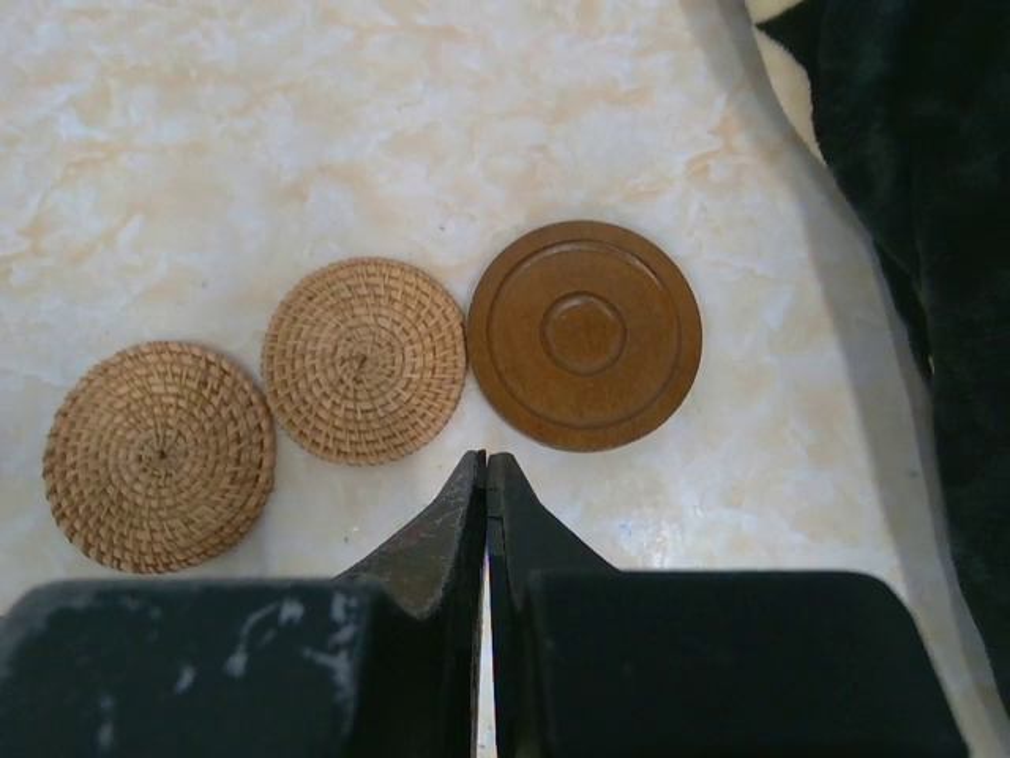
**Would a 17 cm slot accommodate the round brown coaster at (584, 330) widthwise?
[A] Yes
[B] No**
A

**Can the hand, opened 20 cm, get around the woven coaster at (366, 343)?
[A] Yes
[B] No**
A

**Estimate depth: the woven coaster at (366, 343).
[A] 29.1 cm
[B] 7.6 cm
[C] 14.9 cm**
A

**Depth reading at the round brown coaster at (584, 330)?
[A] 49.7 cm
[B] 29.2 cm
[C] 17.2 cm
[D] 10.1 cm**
B

